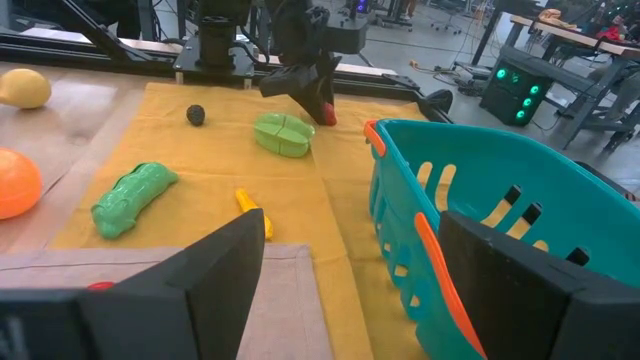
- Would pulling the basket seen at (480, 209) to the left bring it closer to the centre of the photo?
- Yes.
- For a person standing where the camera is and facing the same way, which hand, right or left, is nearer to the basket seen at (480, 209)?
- Right.
